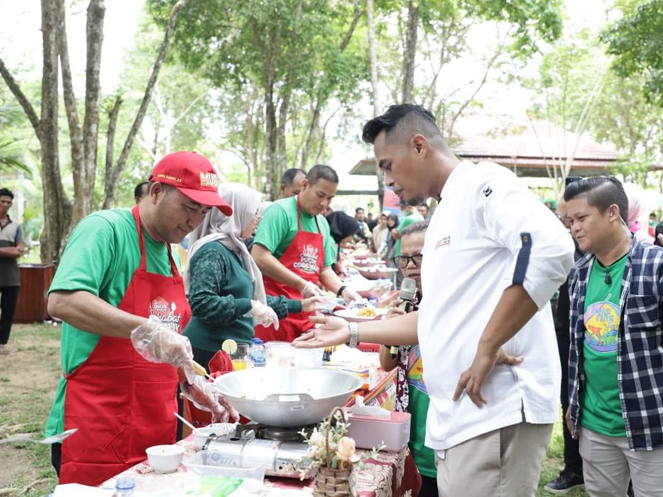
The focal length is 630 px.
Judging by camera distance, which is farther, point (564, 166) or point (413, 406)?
point (564, 166)

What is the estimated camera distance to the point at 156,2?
13113 millimetres

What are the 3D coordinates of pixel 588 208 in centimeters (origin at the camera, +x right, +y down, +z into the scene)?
(111, -17, 278)

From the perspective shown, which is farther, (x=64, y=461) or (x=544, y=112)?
(x=544, y=112)

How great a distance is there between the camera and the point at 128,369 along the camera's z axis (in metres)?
2.17

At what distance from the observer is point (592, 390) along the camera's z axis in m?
2.88

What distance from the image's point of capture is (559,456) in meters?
4.89

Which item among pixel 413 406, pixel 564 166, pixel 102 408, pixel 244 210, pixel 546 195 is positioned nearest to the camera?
pixel 102 408

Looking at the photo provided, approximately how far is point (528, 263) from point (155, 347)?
120 centimetres

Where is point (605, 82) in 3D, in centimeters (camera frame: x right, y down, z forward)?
(963, -585, 2251)

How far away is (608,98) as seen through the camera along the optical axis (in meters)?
24.9

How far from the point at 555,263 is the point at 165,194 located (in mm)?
1361

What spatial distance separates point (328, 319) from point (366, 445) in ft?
1.68

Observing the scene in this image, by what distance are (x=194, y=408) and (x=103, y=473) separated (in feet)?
1.85

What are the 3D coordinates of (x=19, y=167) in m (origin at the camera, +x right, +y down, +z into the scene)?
(-5.20, -1.36, 10.48)

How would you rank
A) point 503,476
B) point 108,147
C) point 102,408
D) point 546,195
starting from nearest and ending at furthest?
1. point 503,476
2. point 102,408
3. point 108,147
4. point 546,195

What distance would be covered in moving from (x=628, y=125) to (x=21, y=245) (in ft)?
79.0

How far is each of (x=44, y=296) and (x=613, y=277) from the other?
9.27m

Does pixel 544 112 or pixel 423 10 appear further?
pixel 544 112

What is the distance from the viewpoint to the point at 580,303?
9.69 ft

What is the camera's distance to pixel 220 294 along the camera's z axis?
318 centimetres

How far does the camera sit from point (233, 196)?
3.48 meters

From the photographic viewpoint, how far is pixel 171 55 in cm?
1539
